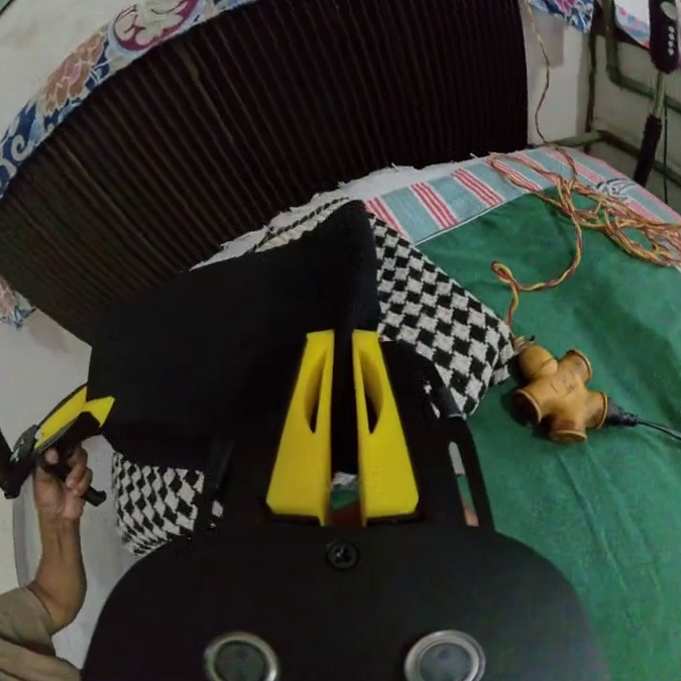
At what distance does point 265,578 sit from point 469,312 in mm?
258

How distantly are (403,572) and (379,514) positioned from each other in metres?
0.017

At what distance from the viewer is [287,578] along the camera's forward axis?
0.133 feet

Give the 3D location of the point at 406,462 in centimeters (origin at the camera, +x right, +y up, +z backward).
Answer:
(1.7, -3.1, -6.7)

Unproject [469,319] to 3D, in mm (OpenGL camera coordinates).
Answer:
(120, 20, -245)

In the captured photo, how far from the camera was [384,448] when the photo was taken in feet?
0.234

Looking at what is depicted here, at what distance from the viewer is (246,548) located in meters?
0.045

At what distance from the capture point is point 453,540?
0.148 feet

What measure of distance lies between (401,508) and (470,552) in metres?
0.019

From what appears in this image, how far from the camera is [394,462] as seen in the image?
0.068 meters

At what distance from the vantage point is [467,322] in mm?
245

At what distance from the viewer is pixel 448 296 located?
26.5 cm

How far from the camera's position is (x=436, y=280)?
0.279 metres

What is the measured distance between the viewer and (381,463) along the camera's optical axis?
6.8cm

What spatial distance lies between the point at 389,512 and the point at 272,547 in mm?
27

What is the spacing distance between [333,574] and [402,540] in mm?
15

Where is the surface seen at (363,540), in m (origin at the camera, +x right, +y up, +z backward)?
(0.004, -0.038, -0.047)
